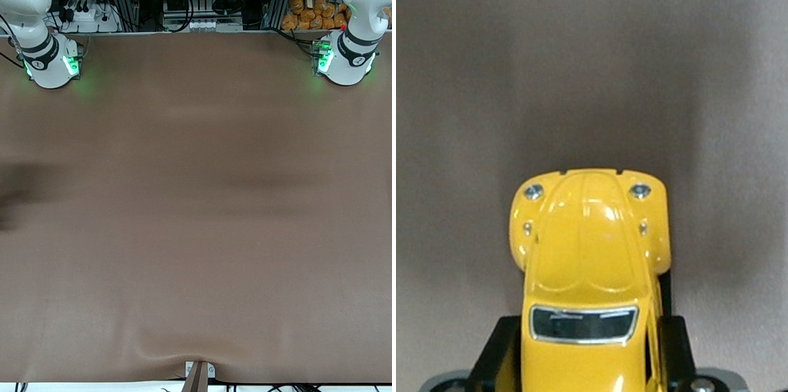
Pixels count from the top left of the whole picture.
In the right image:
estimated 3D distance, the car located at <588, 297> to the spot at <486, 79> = 8 cm
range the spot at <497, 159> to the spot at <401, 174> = 3 cm
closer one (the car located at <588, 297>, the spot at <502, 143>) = The car located at <588, 297>
